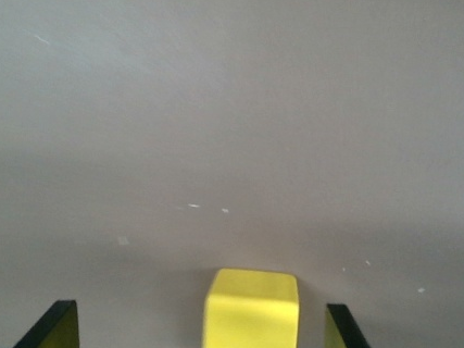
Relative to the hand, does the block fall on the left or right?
right

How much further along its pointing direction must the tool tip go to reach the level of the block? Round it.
around 5cm

